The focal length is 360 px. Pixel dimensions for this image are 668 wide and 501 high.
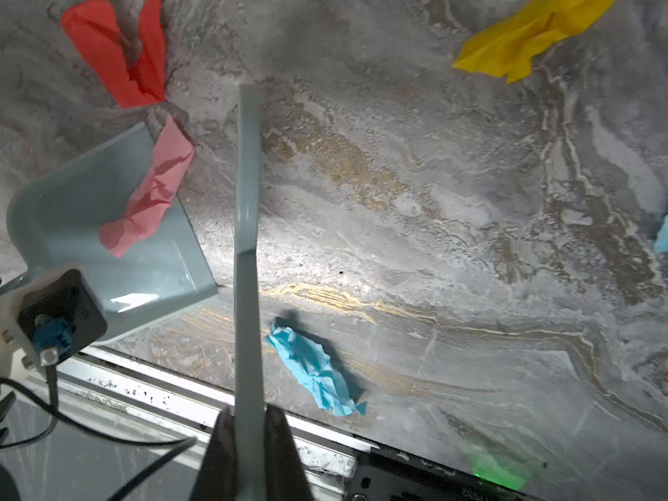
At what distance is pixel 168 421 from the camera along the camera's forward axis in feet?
1.016

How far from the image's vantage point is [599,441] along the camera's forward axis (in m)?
0.296

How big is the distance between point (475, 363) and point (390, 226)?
0.357 ft

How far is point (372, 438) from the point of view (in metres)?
0.306

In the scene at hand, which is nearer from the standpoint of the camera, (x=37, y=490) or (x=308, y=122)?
(x=308, y=122)

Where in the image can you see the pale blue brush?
(247, 248)

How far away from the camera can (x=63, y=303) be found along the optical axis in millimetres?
149

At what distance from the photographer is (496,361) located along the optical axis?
0.279 metres

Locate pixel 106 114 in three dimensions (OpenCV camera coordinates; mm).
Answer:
(-163, -92, 223)

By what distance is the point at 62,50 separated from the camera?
208mm

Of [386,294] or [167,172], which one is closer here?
[167,172]

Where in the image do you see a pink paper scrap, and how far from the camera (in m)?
(154, 193), 0.237 m

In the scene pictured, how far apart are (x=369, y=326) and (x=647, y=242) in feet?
0.528

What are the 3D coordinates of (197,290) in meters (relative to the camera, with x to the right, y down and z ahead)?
(-0.109, 0.030, 0.267)

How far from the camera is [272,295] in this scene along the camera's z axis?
0.267 m

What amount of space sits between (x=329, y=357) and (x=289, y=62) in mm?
190

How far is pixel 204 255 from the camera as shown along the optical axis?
0.845ft

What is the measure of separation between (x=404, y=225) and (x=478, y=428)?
154mm

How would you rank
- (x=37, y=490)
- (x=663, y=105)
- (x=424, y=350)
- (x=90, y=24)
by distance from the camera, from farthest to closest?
(x=37, y=490)
(x=424, y=350)
(x=663, y=105)
(x=90, y=24)
